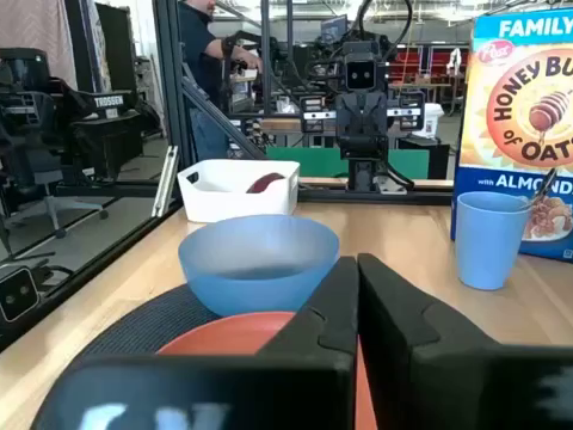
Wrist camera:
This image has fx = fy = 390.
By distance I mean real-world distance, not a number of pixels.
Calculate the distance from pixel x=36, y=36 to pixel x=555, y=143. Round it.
About 351 centimetres.
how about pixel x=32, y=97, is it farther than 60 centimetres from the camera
Yep.
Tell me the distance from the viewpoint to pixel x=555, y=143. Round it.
About 48 centimetres.
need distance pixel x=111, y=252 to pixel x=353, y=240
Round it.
About 35 centimetres.
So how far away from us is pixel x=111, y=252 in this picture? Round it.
About 56 centimetres.
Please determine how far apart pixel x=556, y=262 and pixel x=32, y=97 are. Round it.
About 98 centimetres.
